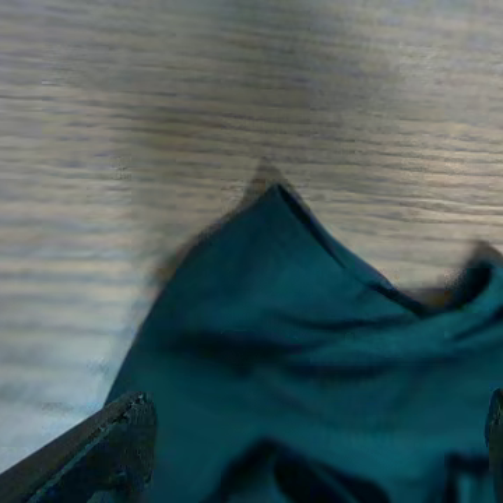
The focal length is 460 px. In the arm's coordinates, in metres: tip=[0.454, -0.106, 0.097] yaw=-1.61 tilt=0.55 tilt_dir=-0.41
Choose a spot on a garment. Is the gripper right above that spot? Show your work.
Garment: at (317, 382)
Where the gripper would land: (258, 342)
Gap right in the picture ≈ 0.027 m
Gap up in the picture ≈ -0.018 m
Picture right, in the arm's axes = (cos(yaw), sin(yaw)) = (cos(-1.61), sin(-1.61)) = (-0.039, -0.999)
Picture up, in the arm's axes = (-sin(yaw), cos(yaw)) = (0.999, -0.039)
Move = gap right × picture right + gap up × picture up = 0.027 × (-0.039, -0.999) + (-0.018) × (0.999, -0.039) = (-0.019, -0.026) m
Target = tip + move = (0.454, -0.106) + (-0.019, -0.026) = (0.435, -0.132) m
Length of the move = √((-0.019)² + (-0.026)²) = 0.032 m
Lined up (within 0.02 m)? 0.032 ≥ 0.02, so no
